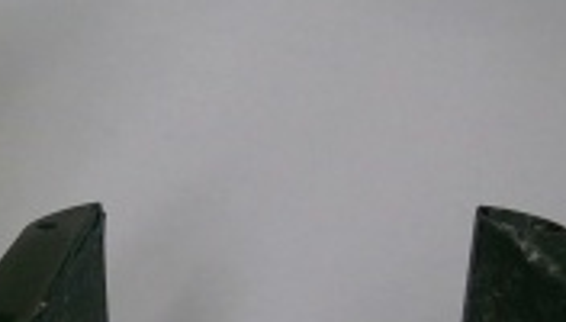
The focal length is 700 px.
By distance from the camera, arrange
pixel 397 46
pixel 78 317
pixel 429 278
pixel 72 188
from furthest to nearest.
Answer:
pixel 397 46
pixel 429 278
pixel 72 188
pixel 78 317

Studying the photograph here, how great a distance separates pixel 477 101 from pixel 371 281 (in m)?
0.076

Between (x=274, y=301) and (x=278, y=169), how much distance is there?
1.46 inches

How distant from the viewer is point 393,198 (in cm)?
19.2

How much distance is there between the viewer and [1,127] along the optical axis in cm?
16.2

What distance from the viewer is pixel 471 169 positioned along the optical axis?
208mm

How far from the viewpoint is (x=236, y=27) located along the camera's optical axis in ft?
0.670

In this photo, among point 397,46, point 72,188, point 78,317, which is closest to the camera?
point 78,317

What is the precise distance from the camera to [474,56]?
233mm

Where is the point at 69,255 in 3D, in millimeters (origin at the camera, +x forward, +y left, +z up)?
(86, 27, -12)

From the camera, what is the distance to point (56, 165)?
6.38 inches

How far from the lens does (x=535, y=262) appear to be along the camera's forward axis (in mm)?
90

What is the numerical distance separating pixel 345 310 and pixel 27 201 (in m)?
0.080

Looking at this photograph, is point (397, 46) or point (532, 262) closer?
point (532, 262)

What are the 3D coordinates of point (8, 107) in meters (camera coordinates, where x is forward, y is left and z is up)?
(0.166, 0.066, 0.013)

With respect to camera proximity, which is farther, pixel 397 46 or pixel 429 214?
pixel 397 46

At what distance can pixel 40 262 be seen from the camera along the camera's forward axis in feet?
0.273

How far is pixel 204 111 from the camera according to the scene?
0.608ft

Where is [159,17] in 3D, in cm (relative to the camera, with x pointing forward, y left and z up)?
(19.6, 3.5, 3.9)

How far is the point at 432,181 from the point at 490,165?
0.022 m

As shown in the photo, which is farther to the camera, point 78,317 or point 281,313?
point 281,313

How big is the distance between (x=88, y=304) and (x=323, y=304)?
8.6cm
